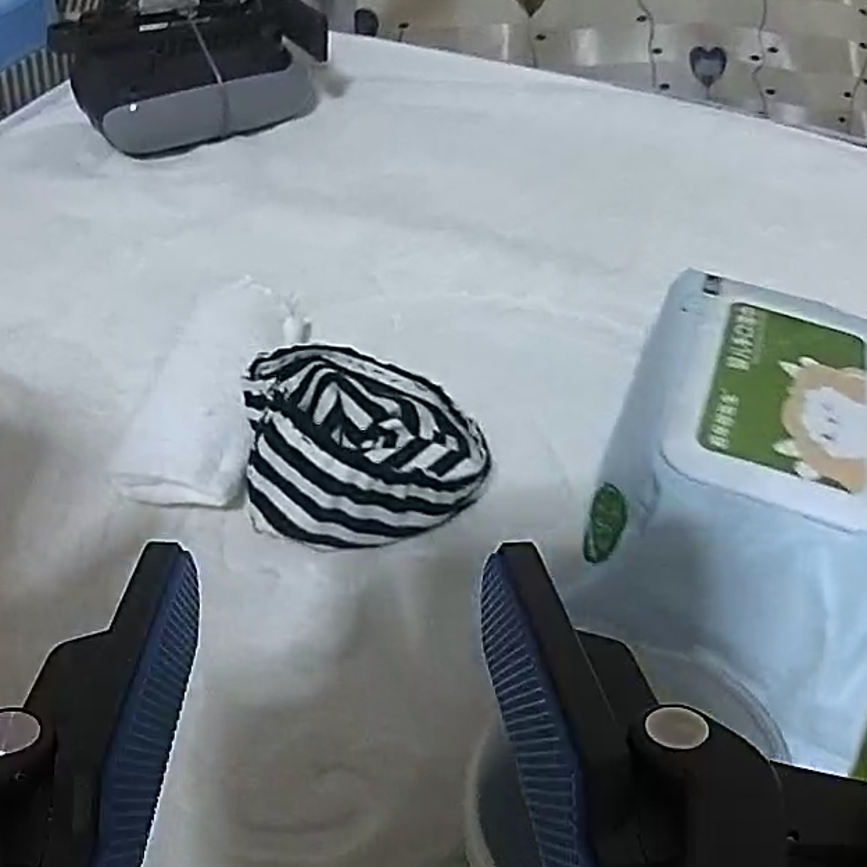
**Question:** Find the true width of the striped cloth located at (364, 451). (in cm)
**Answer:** Roughly 7.6cm.

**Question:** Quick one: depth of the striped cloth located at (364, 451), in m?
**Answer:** I'd say 0.259m.

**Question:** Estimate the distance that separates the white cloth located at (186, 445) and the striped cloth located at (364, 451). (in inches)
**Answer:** About 2.5in, straight-line.

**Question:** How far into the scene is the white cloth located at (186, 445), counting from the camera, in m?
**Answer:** Roughly 0.282m from the viewpoint.

